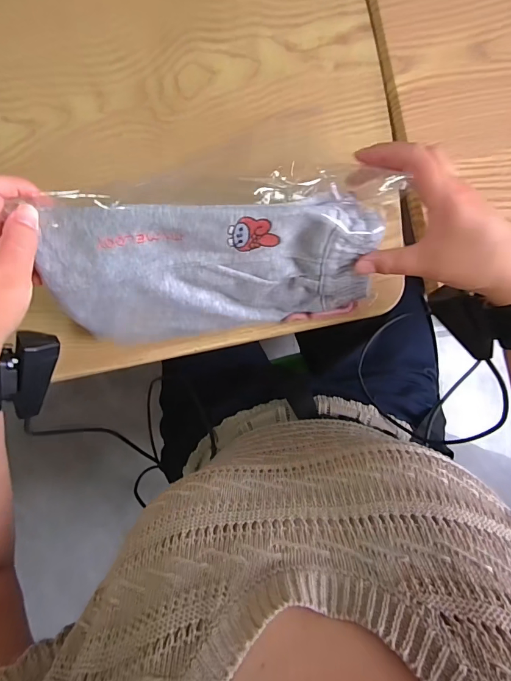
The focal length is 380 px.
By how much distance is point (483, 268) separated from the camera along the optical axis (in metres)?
0.26

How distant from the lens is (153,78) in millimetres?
407

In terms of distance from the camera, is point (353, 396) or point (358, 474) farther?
point (353, 396)

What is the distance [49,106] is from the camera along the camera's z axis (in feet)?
1.35

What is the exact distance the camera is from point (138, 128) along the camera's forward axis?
409mm

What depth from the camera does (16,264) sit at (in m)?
0.25

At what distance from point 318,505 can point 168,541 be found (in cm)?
9.4

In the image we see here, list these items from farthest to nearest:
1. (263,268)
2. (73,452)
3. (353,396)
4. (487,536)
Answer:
(73,452)
(353,396)
(263,268)
(487,536)

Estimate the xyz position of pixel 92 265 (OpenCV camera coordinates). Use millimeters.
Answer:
(-117, -54, 277)

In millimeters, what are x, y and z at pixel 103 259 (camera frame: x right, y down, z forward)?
(-109, -58, 275)

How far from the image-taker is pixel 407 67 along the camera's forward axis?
0.39 m

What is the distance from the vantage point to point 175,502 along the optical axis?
0.25m

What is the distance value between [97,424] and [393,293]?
1013 mm

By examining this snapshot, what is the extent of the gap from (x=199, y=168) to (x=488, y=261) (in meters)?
0.29

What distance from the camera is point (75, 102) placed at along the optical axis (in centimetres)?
41.2

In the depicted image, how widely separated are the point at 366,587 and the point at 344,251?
0.21 m

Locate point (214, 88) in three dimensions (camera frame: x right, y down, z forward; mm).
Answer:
(-43, -267, 405)

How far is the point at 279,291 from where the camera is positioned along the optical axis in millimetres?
338

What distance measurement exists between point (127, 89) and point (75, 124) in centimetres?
6.7

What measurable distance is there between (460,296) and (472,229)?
0.248 feet

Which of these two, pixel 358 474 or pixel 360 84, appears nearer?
pixel 358 474

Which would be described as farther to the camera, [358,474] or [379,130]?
[379,130]

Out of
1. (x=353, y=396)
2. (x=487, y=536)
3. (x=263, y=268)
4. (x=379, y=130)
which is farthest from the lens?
(x=353, y=396)
